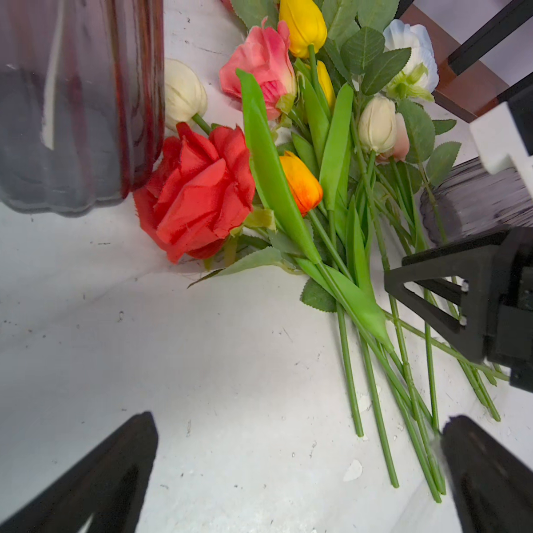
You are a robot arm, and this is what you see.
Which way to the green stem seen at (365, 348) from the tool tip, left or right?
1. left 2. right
2
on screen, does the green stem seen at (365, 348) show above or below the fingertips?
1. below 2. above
2
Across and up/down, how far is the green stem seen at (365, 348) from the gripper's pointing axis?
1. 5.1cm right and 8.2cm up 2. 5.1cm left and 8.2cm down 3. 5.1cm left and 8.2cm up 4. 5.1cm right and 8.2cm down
4
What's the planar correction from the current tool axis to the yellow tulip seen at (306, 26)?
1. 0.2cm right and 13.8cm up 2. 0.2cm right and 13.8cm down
1
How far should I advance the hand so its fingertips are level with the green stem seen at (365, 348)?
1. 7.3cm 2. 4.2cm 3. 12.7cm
3
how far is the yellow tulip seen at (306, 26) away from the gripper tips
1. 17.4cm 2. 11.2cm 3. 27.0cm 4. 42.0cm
3
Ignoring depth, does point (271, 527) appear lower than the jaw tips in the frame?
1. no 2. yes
2
